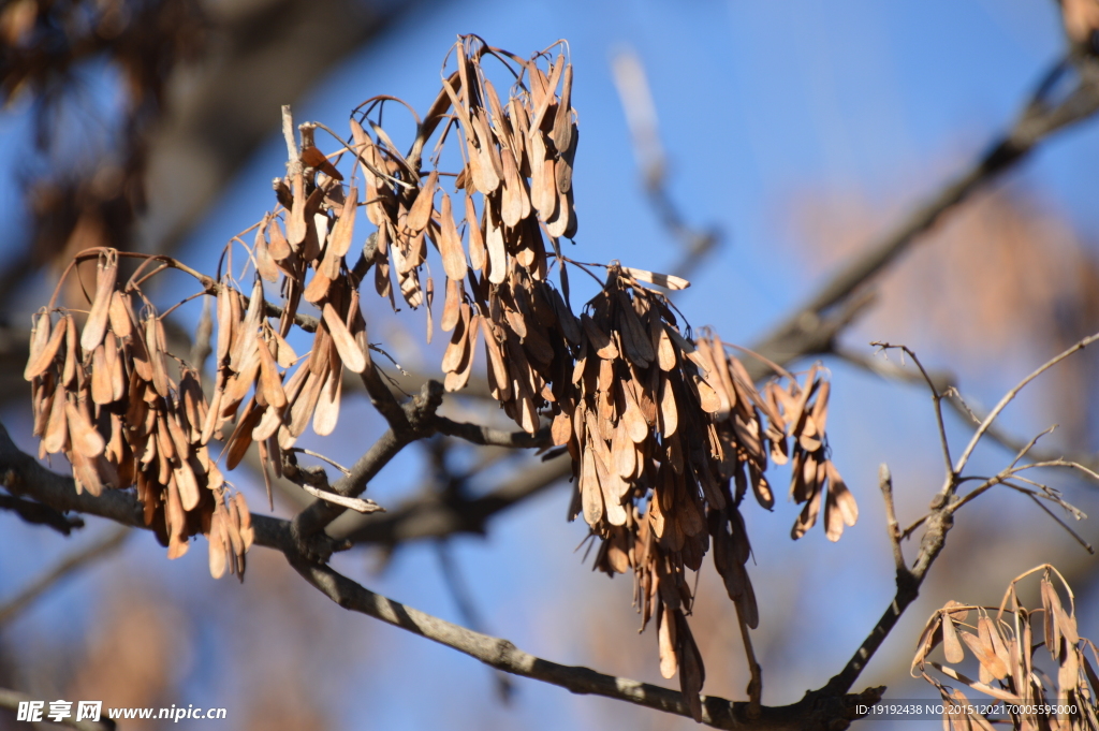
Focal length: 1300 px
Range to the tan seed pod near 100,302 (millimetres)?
It's about 414 mm away.
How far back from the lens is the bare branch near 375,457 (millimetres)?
Somewhere near 440 mm.
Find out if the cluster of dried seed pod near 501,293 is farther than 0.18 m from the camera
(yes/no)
Yes
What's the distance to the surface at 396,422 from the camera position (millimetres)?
The depth is 433 mm.
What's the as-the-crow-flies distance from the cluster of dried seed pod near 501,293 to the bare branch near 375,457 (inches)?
The distance is about 3.0 in.
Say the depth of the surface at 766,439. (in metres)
About 0.468 m.
